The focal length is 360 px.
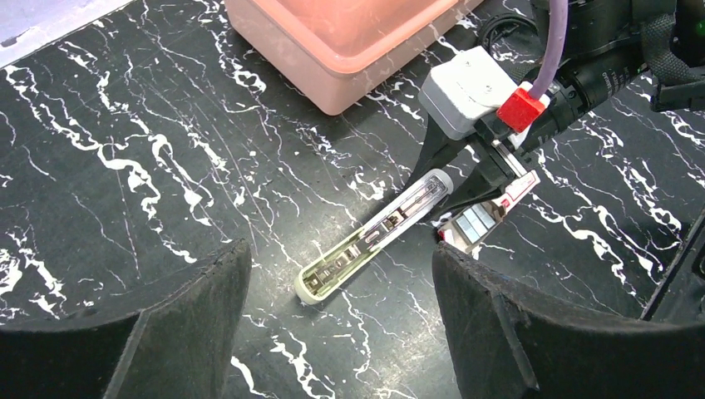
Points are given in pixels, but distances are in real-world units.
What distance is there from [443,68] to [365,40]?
0.403 feet

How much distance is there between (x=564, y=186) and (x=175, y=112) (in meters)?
0.481

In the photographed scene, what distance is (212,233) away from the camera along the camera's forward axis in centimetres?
36.8

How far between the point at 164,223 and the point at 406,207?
9.61 inches

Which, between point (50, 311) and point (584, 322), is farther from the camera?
point (50, 311)

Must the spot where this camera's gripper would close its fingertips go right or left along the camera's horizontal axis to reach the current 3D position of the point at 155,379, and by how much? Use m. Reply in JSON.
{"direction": "left", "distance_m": 0.038}

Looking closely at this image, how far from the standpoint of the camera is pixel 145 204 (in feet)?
1.205

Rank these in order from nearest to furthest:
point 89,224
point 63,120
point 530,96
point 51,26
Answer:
1. point 530,96
2. point 89,224
3. point 63,120
4. point 51,26

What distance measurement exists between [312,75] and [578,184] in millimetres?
360

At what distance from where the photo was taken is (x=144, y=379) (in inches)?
2.82

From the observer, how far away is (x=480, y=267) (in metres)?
0.111

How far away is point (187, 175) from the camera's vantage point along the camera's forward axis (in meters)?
0.384

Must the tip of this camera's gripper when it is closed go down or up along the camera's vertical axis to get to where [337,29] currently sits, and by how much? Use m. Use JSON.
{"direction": "up", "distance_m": 0.162}

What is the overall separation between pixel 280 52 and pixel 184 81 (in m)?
0.124

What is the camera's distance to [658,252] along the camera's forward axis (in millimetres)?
442

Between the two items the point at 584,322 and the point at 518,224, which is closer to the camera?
the point at 584,322

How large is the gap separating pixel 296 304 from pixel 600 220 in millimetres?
386

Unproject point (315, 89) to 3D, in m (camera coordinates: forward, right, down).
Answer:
(0.392, -0.033, -0.124)

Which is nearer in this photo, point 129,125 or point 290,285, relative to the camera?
point 290,285

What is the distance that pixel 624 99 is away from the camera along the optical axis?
0.517 meters

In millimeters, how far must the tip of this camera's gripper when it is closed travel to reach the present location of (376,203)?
260

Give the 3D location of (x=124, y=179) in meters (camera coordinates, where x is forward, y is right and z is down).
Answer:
(0.372, -0.231, -0.024)

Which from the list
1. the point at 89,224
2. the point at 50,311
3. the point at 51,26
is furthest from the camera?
the point at 51,26

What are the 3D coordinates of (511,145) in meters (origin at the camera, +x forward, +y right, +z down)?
(0.248, 0.115, -0.040)

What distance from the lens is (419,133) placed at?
44.4 centimetres

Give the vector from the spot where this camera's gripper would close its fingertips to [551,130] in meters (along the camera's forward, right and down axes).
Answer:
(0.120, 0.158, -0.072)

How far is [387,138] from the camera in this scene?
17.13 inches
